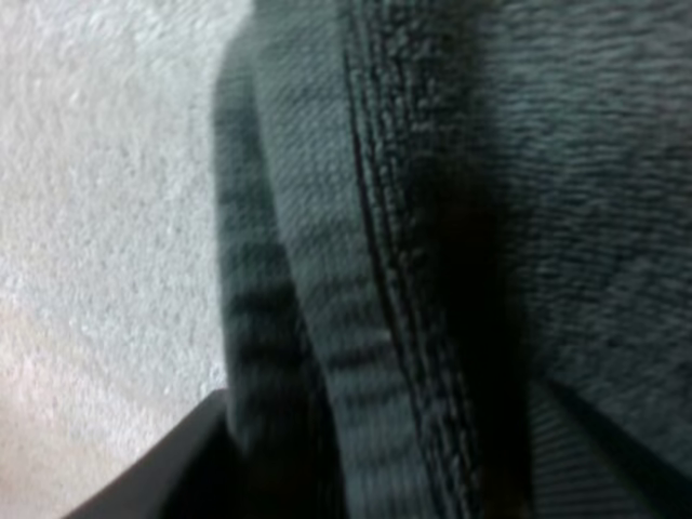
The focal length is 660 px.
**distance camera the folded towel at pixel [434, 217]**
~0.130 metres

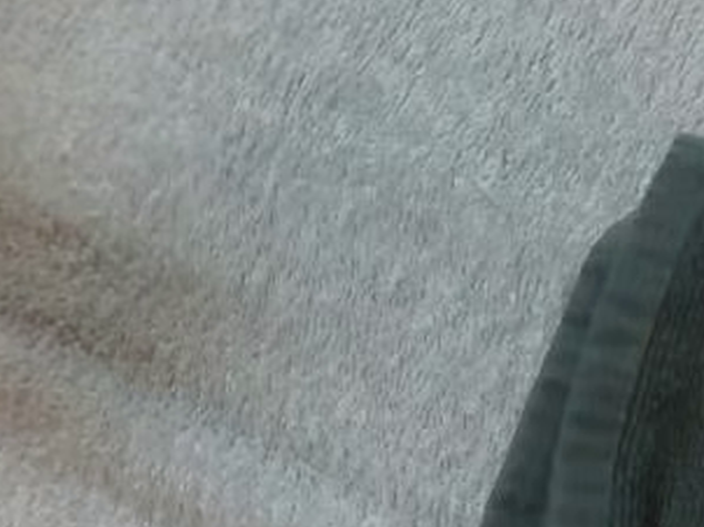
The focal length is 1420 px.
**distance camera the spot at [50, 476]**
~0.411 metres

